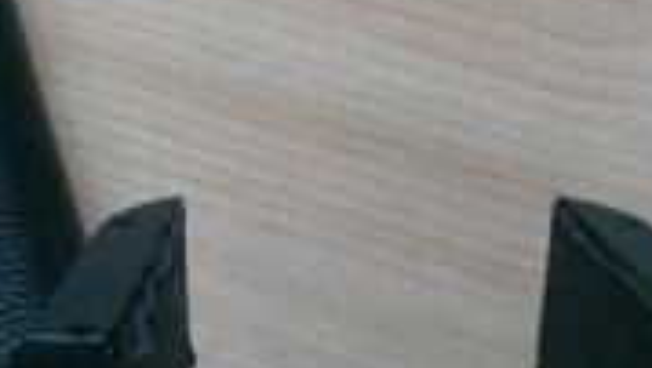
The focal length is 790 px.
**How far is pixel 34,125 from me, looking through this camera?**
0.152 meters

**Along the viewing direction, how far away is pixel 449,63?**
0.186 meters

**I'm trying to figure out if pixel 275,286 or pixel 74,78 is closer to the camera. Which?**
pixel 275,286

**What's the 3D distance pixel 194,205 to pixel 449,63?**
0.069 meters

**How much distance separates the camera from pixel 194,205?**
0.158 meters

